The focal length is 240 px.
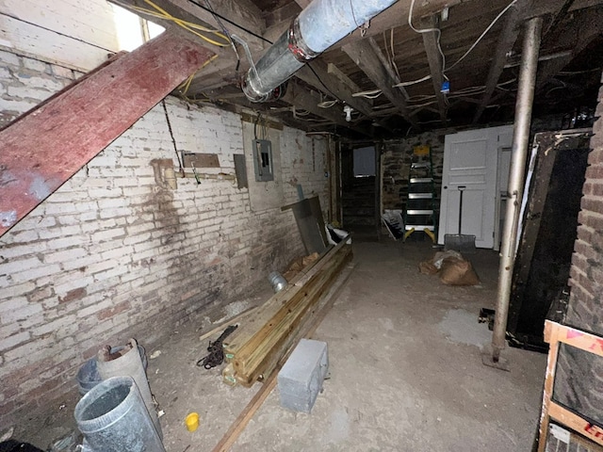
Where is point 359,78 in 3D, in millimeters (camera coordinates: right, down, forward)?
(691, -1759, 2891)

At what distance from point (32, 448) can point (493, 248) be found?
22.2 ft

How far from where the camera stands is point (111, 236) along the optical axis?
2.21m

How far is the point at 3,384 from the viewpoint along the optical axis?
1.71m

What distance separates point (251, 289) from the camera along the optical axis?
377 cm

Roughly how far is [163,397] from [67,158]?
192 centimetres

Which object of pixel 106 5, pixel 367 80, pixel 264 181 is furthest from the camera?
pixel 264 181

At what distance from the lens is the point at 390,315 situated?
3.00m

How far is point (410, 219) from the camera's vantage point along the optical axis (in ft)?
20.3

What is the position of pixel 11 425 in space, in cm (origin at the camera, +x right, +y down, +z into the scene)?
(-210, 144, 175)

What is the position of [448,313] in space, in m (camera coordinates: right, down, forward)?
(1.80, 1.07, 2.98)

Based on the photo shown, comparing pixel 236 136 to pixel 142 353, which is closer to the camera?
pixel 142 353

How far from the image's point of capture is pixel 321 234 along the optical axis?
518 centimetres

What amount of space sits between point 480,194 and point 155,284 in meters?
6.17

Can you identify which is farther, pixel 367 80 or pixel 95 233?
pixel 367 80

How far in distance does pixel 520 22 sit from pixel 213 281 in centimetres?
377

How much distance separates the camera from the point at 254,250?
12.7 feet

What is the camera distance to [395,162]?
267 inches

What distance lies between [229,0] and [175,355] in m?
3.01

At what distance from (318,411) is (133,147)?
2.83 m

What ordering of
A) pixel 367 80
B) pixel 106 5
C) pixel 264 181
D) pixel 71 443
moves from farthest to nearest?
pixel 264 181 > pixel 367 80 > pixel 106 5 > pixel 71 443

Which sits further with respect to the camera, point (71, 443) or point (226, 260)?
point (226, 260)

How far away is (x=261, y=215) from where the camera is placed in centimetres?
399
